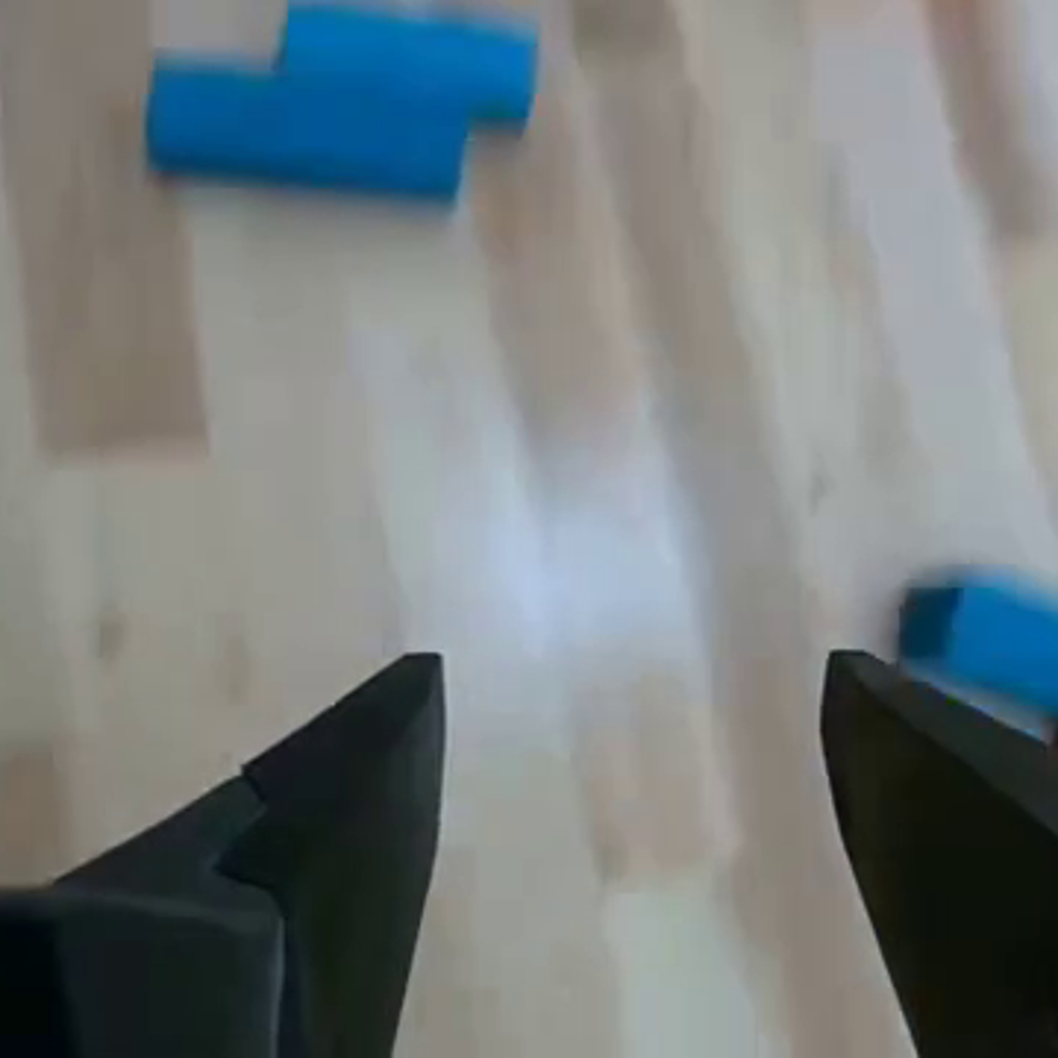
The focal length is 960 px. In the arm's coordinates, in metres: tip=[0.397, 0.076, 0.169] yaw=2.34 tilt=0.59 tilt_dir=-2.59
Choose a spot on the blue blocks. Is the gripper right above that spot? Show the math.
Blue blocks: pixel (342, 101)
Spot straight below the gripper: (489, 726)
Gap right in the image ≈ -0.050 m
Gap up in the image ≈ 0.180 m
Image right, in the arm's axes = (cos(yaw), sin(yaw)) = (cos(2.34), sin(2.34)) = (-0.696, 0.718)
Image up, in the arm's axes = (-sin(yaw), cos(yaw)) = (-0.718, -0.696)
Move = gap right * image right + gap up * image up = -0.050 * (-0.696, 0.718) + 0.180 * (-0.718, -0.696) = (-0.094, -0.161) m
Target = tip + move = (0.397, 0.076) + (-0.094, -0.161) = (0.303, -0.085) m
Distance to move = sqrt((-0.094)^2 + (-0.161)^2) = 0.186 m
Lined up (within 0.02 m)? 0.186 >= 0.02, so no
